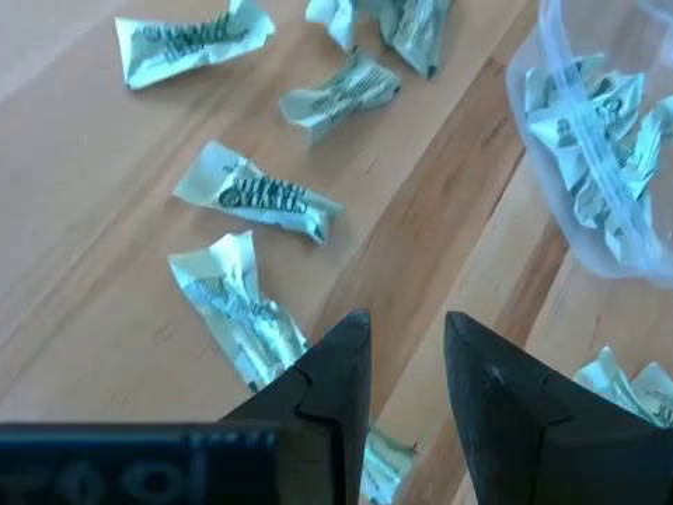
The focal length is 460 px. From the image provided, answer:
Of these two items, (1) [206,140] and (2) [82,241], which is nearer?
(2) [82,241]

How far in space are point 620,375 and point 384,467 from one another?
4.97 inches

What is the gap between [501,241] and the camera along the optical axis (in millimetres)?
209

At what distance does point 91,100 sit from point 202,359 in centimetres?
10.5

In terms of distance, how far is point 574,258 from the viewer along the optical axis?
0.219m

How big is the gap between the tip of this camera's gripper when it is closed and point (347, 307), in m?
0.076

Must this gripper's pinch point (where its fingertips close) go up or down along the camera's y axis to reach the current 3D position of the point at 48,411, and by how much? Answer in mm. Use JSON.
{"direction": "down", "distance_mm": 30}

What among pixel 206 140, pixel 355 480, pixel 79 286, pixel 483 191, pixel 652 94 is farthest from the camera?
pixel 652 94

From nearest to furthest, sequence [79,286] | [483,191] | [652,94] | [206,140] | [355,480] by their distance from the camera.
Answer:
[355,480] < [79,286] < [206,140] < [483,191] < [652,94]

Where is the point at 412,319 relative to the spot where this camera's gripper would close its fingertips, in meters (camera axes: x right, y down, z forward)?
(0.013, 0.008, 0.080)

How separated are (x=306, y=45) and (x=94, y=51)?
85 mm

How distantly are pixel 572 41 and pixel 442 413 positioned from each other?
0.225 meters

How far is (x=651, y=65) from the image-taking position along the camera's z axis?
0.271 m

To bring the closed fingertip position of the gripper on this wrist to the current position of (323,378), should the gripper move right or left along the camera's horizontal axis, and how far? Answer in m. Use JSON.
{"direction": "left", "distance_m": 0.021}

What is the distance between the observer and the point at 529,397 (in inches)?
2.53

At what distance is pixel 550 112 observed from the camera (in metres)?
0.222

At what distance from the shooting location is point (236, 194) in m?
0.174

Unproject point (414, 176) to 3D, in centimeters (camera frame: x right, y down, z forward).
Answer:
(3.6, -3.5, 20.5)

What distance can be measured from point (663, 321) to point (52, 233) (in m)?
0.279

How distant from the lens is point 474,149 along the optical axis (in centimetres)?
21.8

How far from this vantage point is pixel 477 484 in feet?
0.276

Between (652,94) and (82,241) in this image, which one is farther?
(652,94)

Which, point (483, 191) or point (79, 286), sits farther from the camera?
point (483, 191)

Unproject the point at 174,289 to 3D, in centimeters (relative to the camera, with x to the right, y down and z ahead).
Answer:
(-5.8, 1.3, 16.7)

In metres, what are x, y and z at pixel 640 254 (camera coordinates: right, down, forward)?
(0.126, 0.001, 0.177)

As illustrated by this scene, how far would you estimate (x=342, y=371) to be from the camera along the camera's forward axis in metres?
0.075

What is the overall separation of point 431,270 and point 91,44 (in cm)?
16.2
